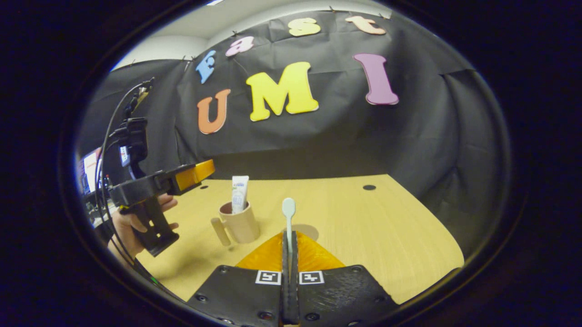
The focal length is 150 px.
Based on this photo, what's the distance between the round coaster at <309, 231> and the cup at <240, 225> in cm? approx 17.0 centimetres
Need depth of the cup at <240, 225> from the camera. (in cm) The cup at <240, 225> sits about 28.6 centimetres away.
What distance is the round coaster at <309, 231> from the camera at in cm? Approximately 33.6 centimetres.
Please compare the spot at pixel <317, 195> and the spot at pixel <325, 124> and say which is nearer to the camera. Should be the spot at pixel <317, 195>.
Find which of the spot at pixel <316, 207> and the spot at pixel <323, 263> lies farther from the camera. Looks like the spot at pixel <316, 207>.
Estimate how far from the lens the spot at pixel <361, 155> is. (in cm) The spot at pixel <361, 155> sits about 64.9 centimetres away.
